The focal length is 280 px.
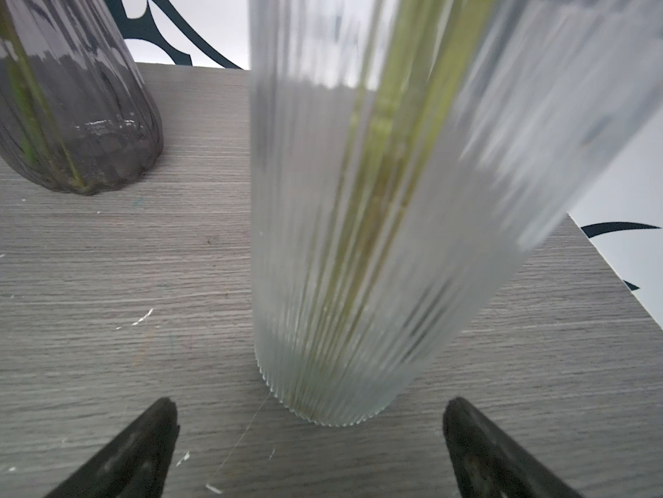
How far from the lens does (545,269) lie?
0.720ft

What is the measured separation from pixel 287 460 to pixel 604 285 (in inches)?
9.84

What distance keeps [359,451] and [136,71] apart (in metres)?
0.27

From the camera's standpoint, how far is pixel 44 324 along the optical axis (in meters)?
0.14

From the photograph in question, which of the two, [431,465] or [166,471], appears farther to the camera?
[431,465]

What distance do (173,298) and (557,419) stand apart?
0.729 ft

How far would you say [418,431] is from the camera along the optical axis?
0.461ft

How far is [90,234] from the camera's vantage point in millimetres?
177

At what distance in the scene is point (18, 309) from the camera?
0.472ft

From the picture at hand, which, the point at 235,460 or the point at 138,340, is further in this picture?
the point at 138,340

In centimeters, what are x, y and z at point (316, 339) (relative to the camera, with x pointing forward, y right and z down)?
(9.1, -0.5, 2.8)

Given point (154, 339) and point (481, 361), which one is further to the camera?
point (481, 361)

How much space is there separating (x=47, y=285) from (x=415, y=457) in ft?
0.72

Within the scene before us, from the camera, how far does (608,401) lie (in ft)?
0.55

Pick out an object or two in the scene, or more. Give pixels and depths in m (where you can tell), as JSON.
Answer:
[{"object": "thin green stalk", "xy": [25, 98], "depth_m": 0.146}, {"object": "clear ribbed glass vase", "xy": [363, 258]}, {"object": "grey wood-grain table", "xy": [83, 267], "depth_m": 0.163}, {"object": "smoky grey ribbed glass vase", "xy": [61, 108]}]

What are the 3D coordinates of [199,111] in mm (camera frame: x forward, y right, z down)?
(281, -137, -132)

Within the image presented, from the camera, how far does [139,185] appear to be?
0.682 ft

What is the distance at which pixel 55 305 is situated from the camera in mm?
148
